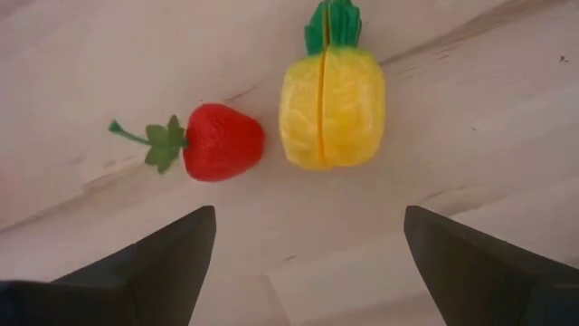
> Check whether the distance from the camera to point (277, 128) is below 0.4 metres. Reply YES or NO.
YES.
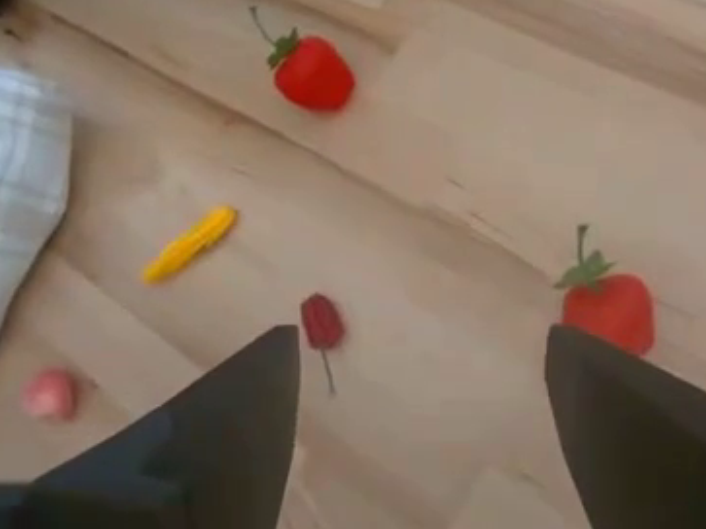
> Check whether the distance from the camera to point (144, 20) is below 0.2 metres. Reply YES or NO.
NO.
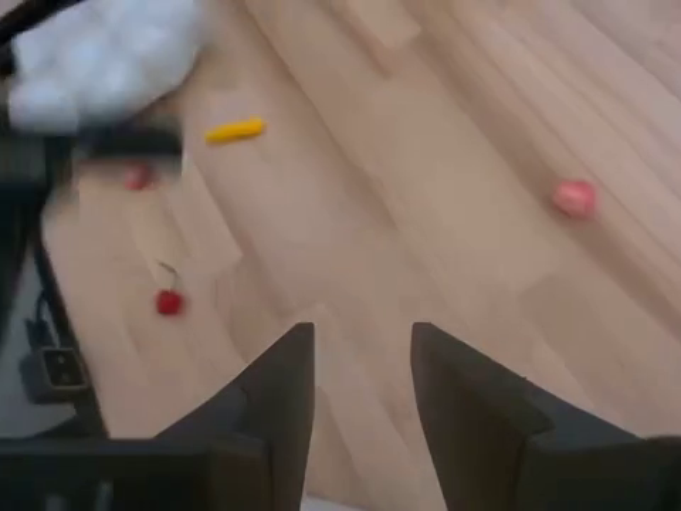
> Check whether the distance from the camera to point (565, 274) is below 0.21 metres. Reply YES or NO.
NO.
